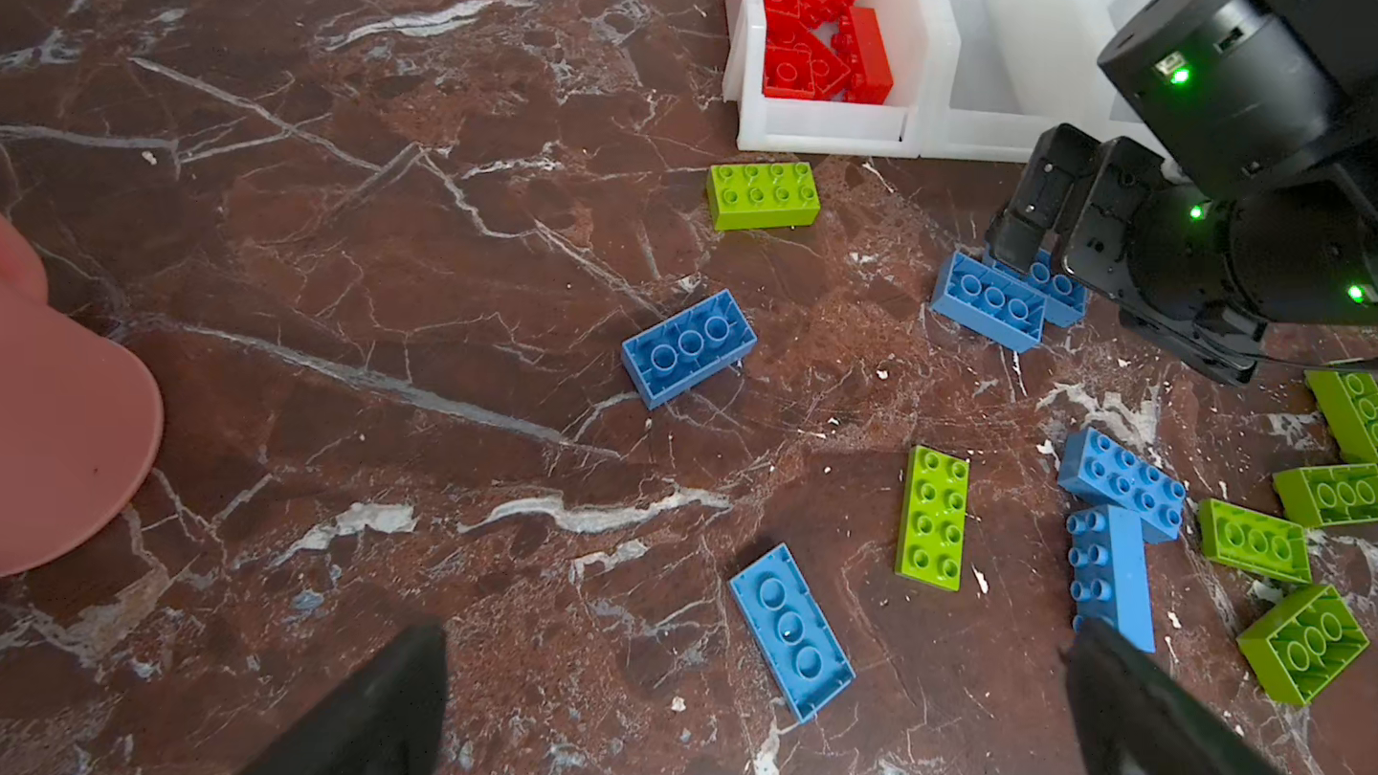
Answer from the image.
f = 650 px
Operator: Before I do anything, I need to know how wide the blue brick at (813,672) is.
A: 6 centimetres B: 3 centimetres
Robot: B
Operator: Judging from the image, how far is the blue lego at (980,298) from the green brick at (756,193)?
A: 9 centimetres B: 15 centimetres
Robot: B
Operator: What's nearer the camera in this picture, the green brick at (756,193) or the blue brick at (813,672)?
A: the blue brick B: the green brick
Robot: A
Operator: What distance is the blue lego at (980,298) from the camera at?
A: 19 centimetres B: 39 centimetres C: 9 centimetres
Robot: B
